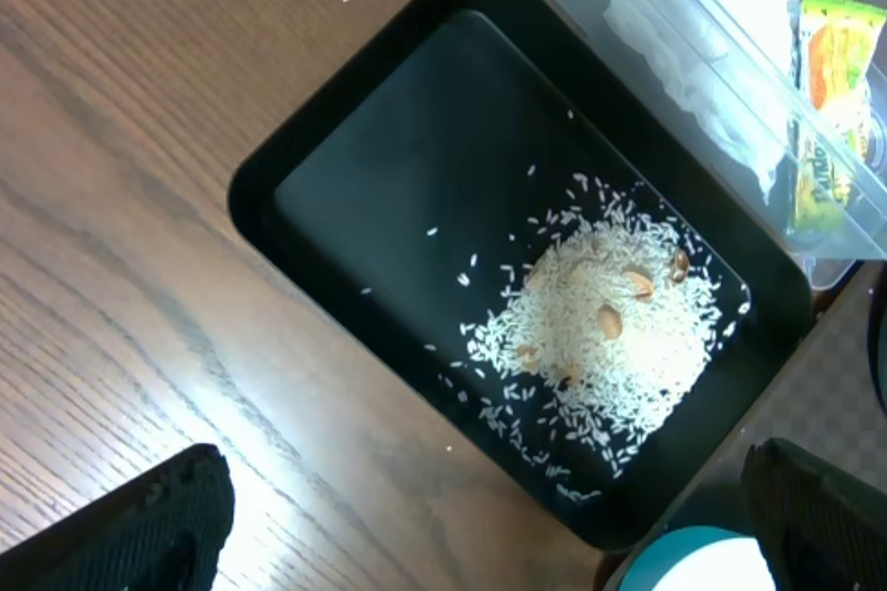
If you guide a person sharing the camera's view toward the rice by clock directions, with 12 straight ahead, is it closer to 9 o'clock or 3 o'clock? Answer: 3 o'clock
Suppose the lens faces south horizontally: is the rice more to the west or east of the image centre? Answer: west
